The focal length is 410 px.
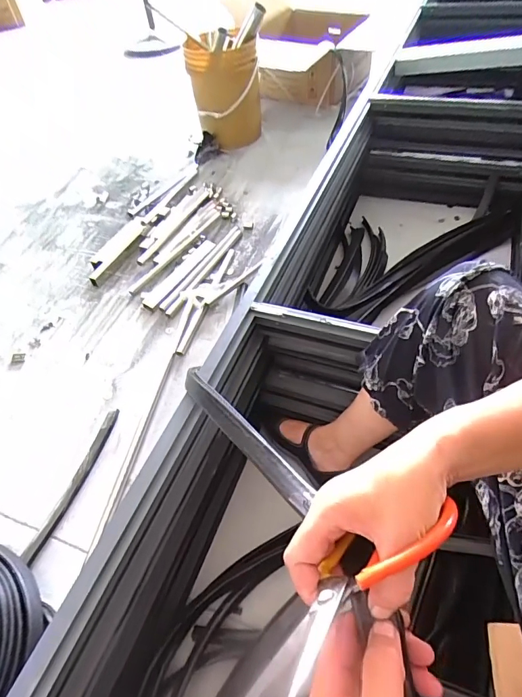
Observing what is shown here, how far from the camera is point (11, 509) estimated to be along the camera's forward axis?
35.08 inches

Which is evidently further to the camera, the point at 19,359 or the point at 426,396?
the point at 19,359

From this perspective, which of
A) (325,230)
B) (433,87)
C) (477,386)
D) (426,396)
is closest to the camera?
(477,386)

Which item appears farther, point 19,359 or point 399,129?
point 399,129

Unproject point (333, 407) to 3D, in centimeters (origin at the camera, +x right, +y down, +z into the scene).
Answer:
(14.6, 12.0, 84.1)

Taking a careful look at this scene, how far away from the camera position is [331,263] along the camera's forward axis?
127.5cm

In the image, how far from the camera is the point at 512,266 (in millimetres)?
1252

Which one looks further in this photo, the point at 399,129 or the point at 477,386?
the point at 399,129

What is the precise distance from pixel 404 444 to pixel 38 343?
117.4cm

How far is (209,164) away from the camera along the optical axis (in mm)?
1713

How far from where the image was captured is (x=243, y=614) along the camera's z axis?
722 millimetres

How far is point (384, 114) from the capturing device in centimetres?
128.3

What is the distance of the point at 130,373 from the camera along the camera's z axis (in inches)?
43.69

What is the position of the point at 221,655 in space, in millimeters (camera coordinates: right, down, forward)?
(-64, 500, 676)

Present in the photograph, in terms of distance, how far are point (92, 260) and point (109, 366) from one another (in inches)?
17.25

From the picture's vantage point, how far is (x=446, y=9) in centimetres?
158.9

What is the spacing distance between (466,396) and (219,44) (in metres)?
1.559

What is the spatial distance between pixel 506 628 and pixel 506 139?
126.4 cm

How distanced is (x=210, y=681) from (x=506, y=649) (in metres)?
0.437

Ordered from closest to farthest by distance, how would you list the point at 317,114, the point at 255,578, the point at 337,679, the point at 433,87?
the point at 337,679 → the point at 255,578 → the point at 433,87 → the point at 317,114

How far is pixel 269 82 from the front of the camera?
6.053 feet

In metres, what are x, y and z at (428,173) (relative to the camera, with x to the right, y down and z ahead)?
(0.546, -0.571, 1.353)

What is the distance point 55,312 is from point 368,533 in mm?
1251
